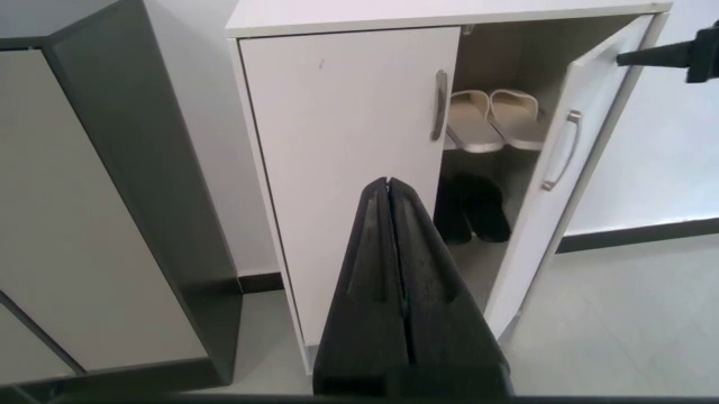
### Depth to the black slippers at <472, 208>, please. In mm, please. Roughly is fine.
The camera is separated from the black slippers at <472, 208> by 719 millimeters.

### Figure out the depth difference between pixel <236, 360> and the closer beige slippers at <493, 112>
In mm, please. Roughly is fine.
Relative to the beige slippers at <493, 112>, pixel <236, 360> is further back by 267 millimeters.

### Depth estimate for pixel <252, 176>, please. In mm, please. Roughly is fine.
The scene depth at pixel <252, 176> is 768 millimeters.

